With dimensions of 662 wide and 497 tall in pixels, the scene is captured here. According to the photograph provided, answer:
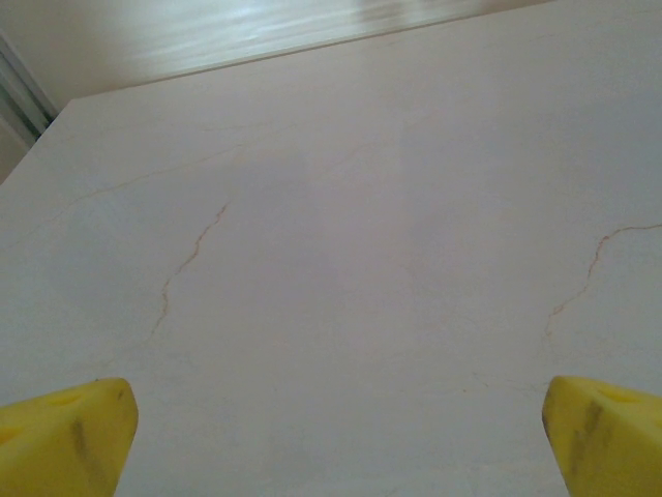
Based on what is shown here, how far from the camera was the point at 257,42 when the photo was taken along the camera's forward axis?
40.4 centimetres

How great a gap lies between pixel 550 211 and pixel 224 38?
34.6cm

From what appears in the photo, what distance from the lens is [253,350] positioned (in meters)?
0.185

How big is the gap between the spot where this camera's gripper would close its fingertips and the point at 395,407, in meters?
0.072

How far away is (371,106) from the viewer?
0.310m

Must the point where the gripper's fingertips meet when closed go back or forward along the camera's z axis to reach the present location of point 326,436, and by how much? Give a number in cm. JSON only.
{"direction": "forward", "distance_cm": 6.0}

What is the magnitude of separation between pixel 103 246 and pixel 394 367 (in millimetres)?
196

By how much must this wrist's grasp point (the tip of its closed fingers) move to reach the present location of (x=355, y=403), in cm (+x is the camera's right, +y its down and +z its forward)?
(0.8, 2.6, 6.6)

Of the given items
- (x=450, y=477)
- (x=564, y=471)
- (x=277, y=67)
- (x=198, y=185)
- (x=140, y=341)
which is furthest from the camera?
(x=277, y=67)

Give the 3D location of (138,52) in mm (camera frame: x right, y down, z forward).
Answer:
(-195, -197, 405)

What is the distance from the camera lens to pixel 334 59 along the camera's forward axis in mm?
379

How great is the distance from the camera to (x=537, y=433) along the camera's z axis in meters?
0.141

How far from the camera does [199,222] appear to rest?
0.253 meters

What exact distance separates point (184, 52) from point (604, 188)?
15.32 inches

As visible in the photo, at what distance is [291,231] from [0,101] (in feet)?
1.230

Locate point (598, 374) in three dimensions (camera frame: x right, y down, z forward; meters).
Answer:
(0.100, 0.047, 0.151)

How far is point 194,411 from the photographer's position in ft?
0.557

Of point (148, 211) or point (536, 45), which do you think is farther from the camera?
point (536, 45)

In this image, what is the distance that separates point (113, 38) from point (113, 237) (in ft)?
0.829

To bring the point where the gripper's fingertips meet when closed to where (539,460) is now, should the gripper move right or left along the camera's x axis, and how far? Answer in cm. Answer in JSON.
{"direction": "right", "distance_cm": 6.8}

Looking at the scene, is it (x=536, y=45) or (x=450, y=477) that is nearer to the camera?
(x=450, y=477)

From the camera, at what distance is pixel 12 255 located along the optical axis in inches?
10.46

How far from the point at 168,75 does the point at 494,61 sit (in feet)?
1.051

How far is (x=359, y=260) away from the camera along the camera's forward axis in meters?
0.209

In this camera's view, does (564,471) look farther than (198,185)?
No

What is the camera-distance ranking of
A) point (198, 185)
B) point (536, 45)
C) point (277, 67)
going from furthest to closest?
point (277, 67) > point (536, 45) > point (198, 185)

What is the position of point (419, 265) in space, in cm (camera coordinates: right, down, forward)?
(4.3, 0.9, 20.0)
